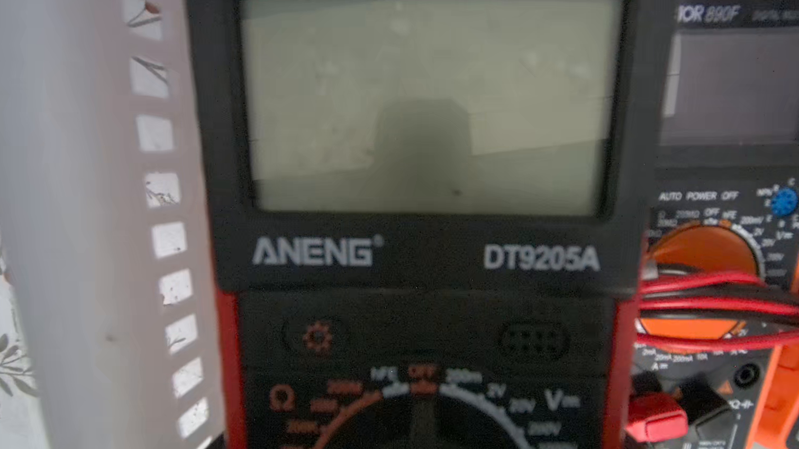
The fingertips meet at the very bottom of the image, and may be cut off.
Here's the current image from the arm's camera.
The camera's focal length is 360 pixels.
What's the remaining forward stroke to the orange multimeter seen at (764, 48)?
Approximately 0.058 m.

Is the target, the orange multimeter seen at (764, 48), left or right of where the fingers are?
Right.

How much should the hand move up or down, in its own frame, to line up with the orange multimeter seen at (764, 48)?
0.089 m up.

